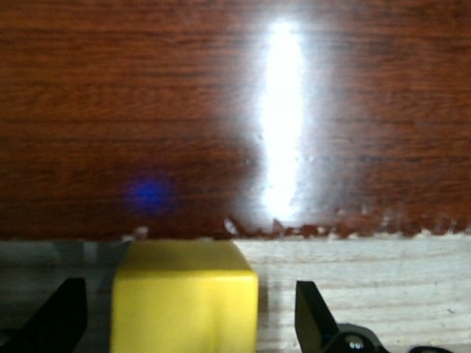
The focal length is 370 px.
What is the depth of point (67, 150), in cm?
8.2
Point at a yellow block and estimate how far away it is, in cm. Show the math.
Pixel: (185, 295)
Opposite edges: (112, 311), (256, 311)
Span in pixels = 256 - 112 = 144 px
Real span ≈ 4.8 cm
Depth = focal length × real span / span in pixels = 370 × 4.8 / 144 = 12.3 cm
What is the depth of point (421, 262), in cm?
18.6
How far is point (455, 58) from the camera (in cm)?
9.4
